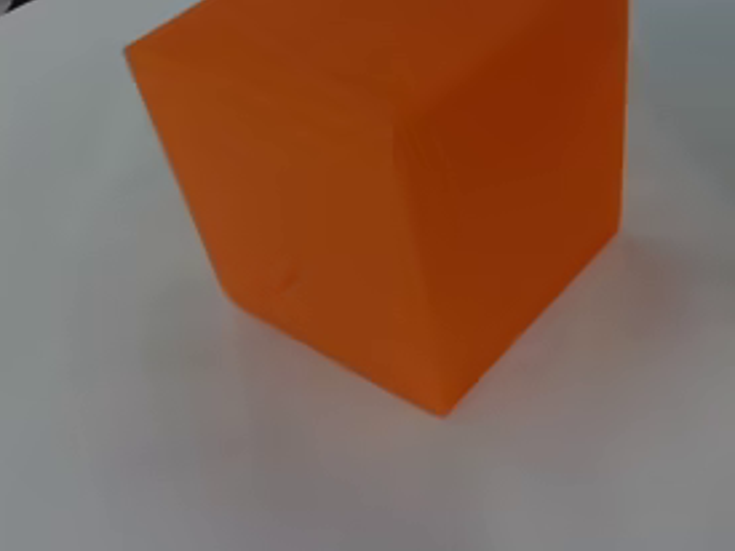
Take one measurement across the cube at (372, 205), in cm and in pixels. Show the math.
Real size ≈ 14.7 cm
Endpoints: (191, 205), (618, 205)
Size in pixels = 618 - 191 = 427 px
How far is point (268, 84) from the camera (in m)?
0.22
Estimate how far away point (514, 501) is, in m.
0.23
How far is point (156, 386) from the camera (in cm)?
28.6
